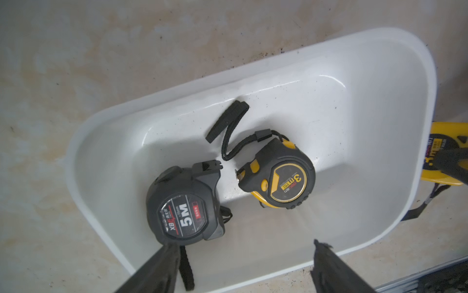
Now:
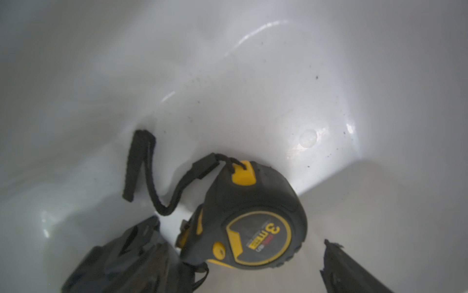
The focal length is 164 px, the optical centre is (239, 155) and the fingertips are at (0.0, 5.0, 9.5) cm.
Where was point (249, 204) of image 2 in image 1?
[290, 159]
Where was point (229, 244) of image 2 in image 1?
[271, 182]
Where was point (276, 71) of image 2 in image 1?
[318, 97]
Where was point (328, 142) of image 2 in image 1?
[330, 146]
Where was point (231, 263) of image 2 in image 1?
[267, 196]
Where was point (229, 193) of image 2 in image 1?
[280, 150]
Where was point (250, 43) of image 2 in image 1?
[311, 79]
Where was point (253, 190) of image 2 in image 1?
[295, 151]
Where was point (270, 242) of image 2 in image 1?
[293, 187]
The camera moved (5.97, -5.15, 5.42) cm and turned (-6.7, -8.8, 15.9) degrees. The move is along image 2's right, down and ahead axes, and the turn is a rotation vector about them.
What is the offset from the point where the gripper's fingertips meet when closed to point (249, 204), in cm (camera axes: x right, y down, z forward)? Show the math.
In image 1: (290, 159)
Lens distortion: small
Without the rotation = (290, 159) rotated by (6.7, 8.8, -15.9) degrees = (316, 121)
Shift in y = 121 - 204 = -83 px
Pixels from centre = 121 - 155 = -34 px
Depth = (focal length * move down - pixels from centre * move ahead) / shift = (164 * (-5.15) - (-34) * 5.42) / (-83) = (-844.6 - (-184.28)) / (-83) = -660.32 / (-83) = 8.0 cm
Right of the camera = (x - centre x) * depth / focal length = (249 - 239) * 8.0 / 164 = 0.5 cm
Down from the camera = (y - centre y) * depth / focal length = (204 - 155) * 8.0 / 164 = 2.4 cm
Offset = (right, down, depth) - fingertips = (0.5, 2.4, 8.0) - (0.0, 5.0, 9.5) = (0.5, -2.6, -1.5) cm
Between the fingers? no
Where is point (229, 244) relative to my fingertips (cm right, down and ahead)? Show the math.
In image 1: (271, 182)
Lens distortion: small
Without the rotation = (271, 182) rotated by (6.7, 8.8, -15.9) degrees = (301, 150)
Shift in y = 150 - 244 = -94 px
Pixels from centre = 150 - 155 = -5 px
Depth = (focal length * move down - pixels from centre * move ahead) / shift = (164 * (-5.15) - (-5) * 5.42) / (-94) = (-844.6 - (-27.1)) / (-94) = -817.5 / (-94) = 8.7 cm
Right of the camera: about -0.6 cm
Down from the camera: about 4.4 cm
Offset = (right, down, depth) - fingertips = (-0.6, 4.4, 8.7) - (0.0, 5.0, 9.5) = (-0.6, -0.6, -0.8) cm
Between the fingers? yes
